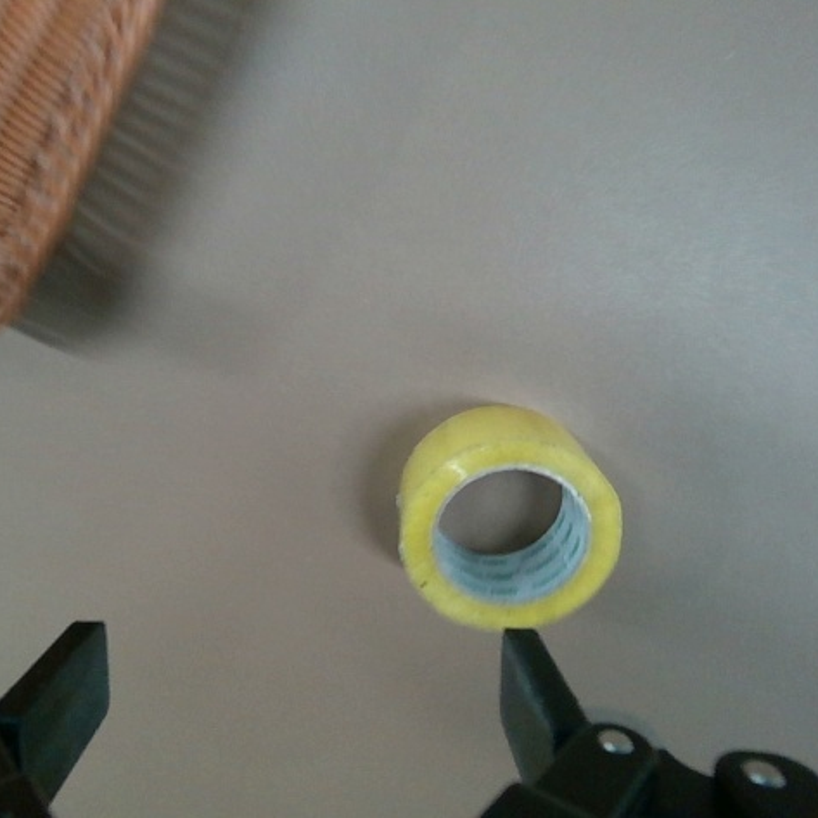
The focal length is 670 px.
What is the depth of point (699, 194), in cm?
33.2
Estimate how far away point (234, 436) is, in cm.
38.3
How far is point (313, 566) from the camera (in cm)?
40.7
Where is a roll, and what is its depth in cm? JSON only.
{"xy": [524, 588], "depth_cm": 36.7}
